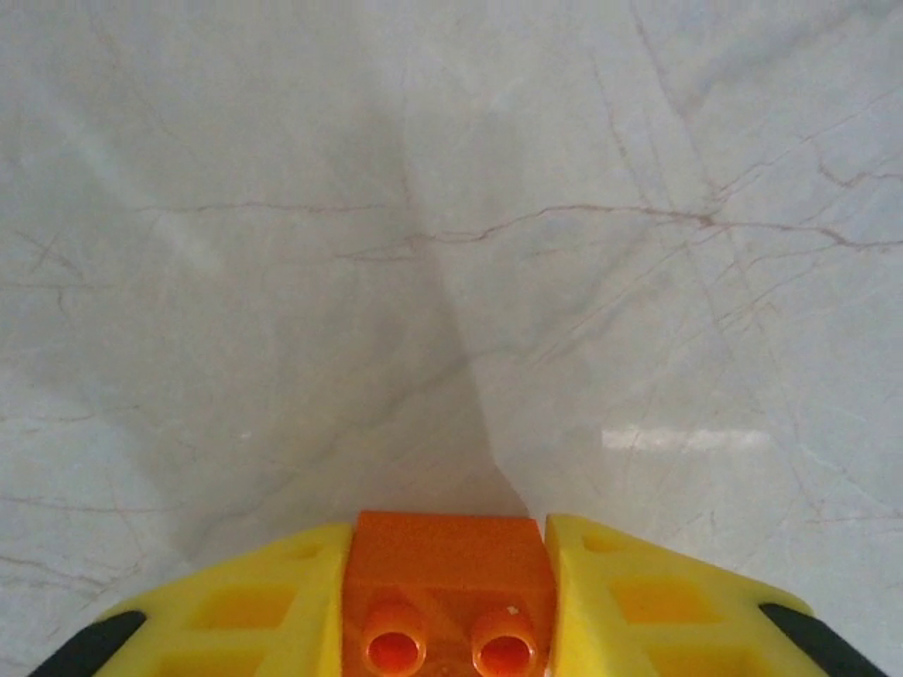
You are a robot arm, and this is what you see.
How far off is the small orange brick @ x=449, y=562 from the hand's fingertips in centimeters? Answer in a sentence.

The straight-line distance between the gripper tips and the small orange brick @ x=449, y=562 is 0.8 cm.

